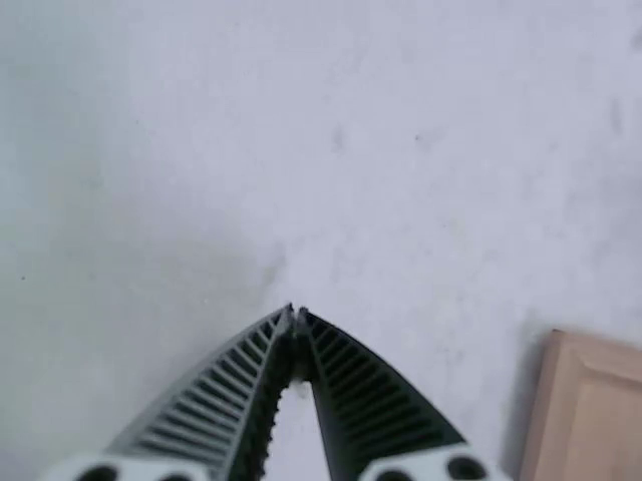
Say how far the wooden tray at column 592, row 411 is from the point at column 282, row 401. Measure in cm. 9.7 cm
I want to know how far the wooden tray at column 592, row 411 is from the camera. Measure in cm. 14.3 cm
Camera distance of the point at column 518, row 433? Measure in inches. 5.9 in
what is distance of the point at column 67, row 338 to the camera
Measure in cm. 15.0 cm
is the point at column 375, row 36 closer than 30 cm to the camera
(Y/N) Y
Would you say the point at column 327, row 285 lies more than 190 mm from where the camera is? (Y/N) N
